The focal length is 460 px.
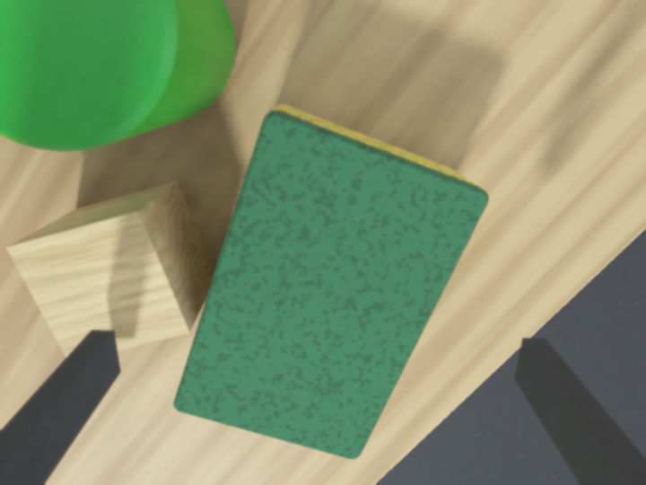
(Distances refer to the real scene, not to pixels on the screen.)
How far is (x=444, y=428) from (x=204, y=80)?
1.17 m

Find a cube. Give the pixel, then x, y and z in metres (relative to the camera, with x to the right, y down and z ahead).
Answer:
[118,268], at (-0.050, 0.007, 0.112)

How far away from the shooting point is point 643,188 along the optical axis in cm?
14.3

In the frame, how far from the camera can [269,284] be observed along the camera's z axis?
118 millimetres

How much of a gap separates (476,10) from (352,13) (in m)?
0.03

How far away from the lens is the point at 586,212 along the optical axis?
0.477ft

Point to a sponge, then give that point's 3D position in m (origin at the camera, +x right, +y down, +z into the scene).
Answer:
[324, 283], at (0.000, 0.011, 0.118)

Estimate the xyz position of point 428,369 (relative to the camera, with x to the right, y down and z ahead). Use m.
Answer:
(0.038, 0.046, 0.165)

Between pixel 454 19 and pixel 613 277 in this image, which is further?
pixel 613 277

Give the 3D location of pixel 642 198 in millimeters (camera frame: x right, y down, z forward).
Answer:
(101, -14, 144)

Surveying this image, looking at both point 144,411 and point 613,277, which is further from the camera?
point 613,277

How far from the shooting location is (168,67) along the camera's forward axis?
0.243 ft

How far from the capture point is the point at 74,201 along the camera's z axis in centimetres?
14.1

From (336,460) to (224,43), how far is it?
152 millimetres

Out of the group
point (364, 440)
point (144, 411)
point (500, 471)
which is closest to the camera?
point (364, 440)

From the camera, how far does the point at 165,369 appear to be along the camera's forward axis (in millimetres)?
162

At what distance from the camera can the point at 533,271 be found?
0.15m

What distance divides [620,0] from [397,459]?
0.17 m

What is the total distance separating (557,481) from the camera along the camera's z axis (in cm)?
118.1

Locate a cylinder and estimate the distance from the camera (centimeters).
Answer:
(108, 67), 7.3 centimeters
